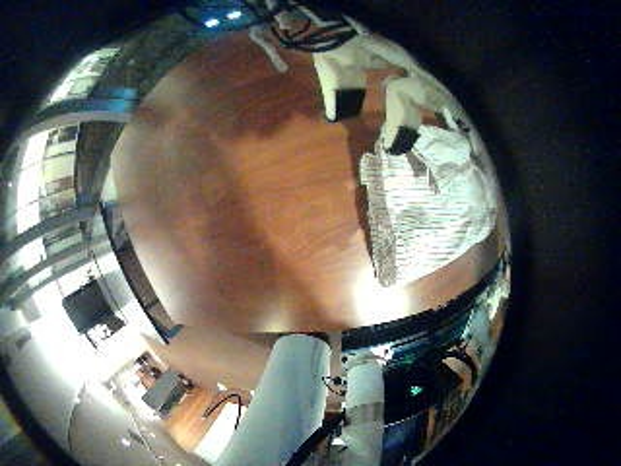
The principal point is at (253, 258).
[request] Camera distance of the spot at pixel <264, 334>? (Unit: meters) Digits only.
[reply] 1.382
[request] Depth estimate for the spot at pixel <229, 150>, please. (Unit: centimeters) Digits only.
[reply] 16.5
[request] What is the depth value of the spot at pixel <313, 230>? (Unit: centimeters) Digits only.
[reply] 16.5
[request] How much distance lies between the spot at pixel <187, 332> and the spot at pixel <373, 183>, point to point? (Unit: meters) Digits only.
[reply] 2.684
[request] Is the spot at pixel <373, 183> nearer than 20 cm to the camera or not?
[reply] yes
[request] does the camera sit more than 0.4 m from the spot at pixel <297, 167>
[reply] no
